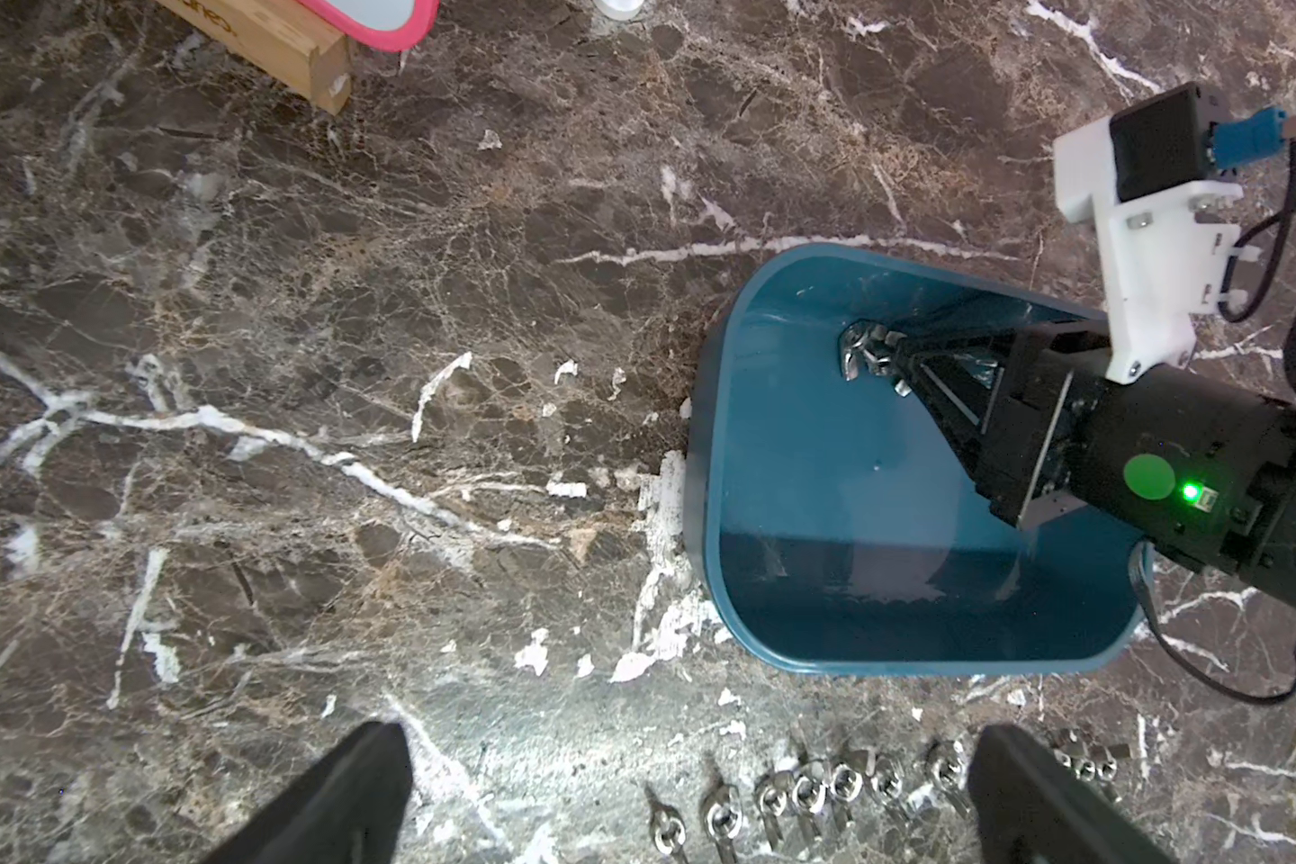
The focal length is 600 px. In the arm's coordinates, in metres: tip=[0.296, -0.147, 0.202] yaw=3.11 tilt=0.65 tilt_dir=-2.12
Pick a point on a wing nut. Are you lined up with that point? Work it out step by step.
Wing nut: pixel (867, 352)
Going straight down, the gripper lands at: (540, 571)
Error right in the image ≈ 0.166 m
Error up in the image ≈ 0.099 m
Image right, in the arm's axes = (cos(yaw), sin(yaw)) = (cos(3.11), sin(3.11)) = (-1.000, 0.032)
Image up, in the arm's axes = (-sin(yaw), cos(yaw)) = (-0.032, -1.000)
Move = error right · image right + error up · image up = 0.166 · (-1.000, 0.032) + 0.099 · (-0.032, -1.000) = (-0.169, -0.094) m
Target = tip + move = (0.296, -0.147) + (-0.169, -0.094) = (0.127, -0.241) m
Distance to move = √((-0.169)² + (-0.094)²) = 0.193 m
Lined up (within 0.02 m)? 0.193 ≥ 0.02, so no
